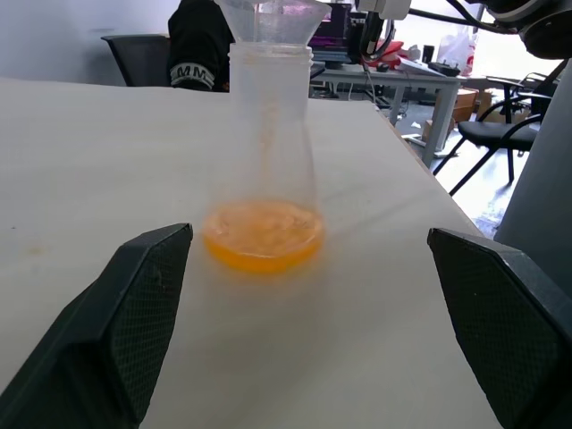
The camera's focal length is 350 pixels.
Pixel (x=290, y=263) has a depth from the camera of 244 millimetres.
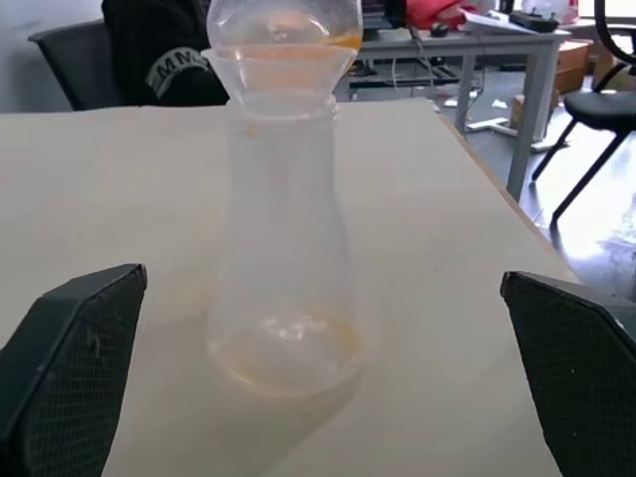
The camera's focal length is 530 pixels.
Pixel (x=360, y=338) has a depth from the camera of 268 millimetres.
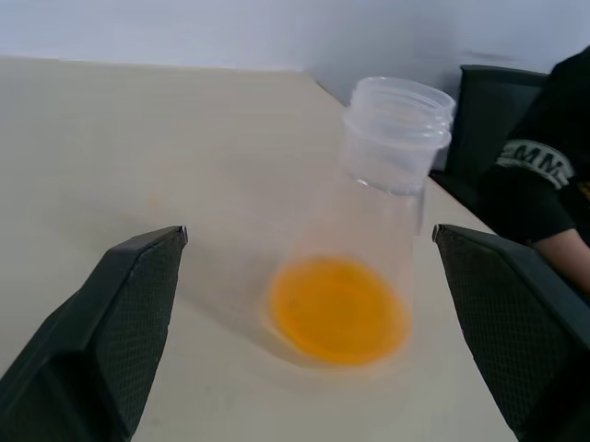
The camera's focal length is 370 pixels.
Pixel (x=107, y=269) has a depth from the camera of 69 millimetres.
